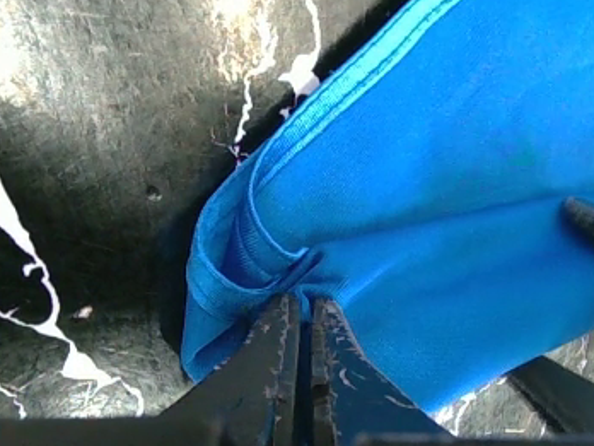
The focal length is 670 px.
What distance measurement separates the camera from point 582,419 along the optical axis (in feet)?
0.61

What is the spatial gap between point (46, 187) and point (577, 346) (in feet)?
0.77

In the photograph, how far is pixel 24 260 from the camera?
11.6 centimetres

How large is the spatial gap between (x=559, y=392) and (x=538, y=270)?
0.04 m

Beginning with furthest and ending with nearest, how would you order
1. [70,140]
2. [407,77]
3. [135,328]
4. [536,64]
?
1. [536,64]
2. [407,77]
3. [135,328]
4. [70,140]

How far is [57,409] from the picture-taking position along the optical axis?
13.1 cm

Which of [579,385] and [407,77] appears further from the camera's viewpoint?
[579,385]

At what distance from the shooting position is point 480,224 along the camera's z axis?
0.588 feet

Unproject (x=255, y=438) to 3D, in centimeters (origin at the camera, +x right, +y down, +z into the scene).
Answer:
(-0.5, 2.4, 7.4)

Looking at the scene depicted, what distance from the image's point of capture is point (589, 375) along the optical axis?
295mm

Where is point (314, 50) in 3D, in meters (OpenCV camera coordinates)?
(0.004, -0.036, 0.139)

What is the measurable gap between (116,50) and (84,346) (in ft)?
0.18

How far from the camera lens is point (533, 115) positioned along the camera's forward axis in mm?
191

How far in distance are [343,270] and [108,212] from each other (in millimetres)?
54

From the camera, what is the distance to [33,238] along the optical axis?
0.380 feet

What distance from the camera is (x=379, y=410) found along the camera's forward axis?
8.4 cm

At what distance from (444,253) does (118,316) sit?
8.2cm

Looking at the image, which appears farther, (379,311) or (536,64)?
(536,64)

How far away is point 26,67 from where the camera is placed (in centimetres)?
10.5

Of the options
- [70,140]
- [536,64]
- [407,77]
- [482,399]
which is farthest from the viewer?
[482,399]

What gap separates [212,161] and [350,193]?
0.04 m

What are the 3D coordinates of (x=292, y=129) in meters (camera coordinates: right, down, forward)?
(-0.001, -0.020, 0.139)

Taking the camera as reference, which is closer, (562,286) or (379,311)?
(379,311)
